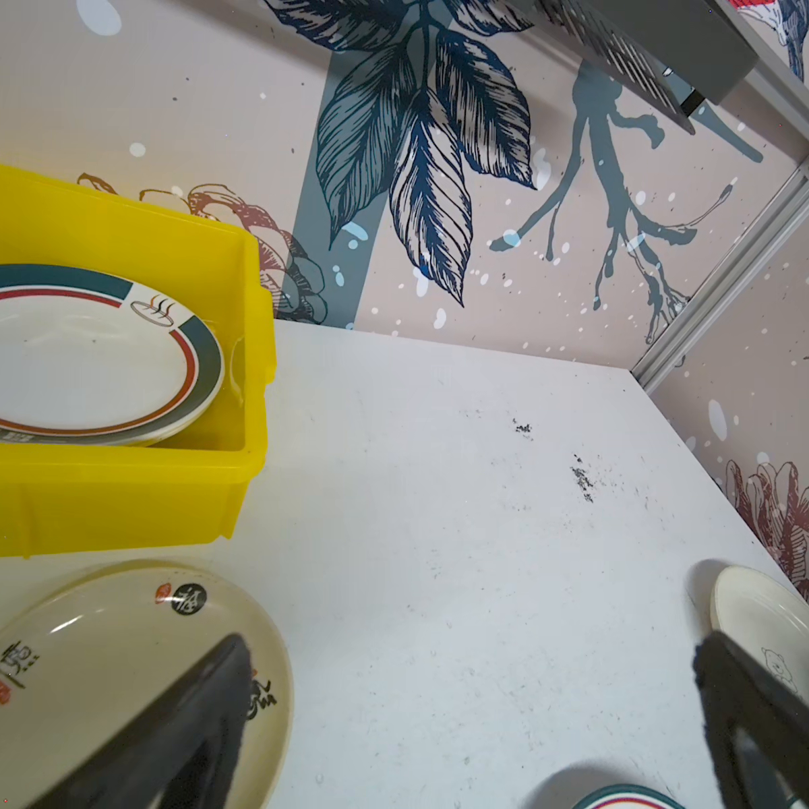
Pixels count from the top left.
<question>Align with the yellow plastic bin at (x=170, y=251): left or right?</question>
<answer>Left.</answer>
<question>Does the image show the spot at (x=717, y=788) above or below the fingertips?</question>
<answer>In the image, the spot at (x=717, y=788) is below the fingertips.</answer>
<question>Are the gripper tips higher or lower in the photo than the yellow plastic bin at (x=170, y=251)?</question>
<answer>In the photo, the gripper tips appear lower than the yellow plastic bin at (x=170, y=251).</answer>
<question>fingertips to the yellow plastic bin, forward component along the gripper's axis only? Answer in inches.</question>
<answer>12.8 inches or so.</answer>
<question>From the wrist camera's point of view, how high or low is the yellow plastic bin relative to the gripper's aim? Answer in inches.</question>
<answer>Jog 0.8 inches up.</answer>
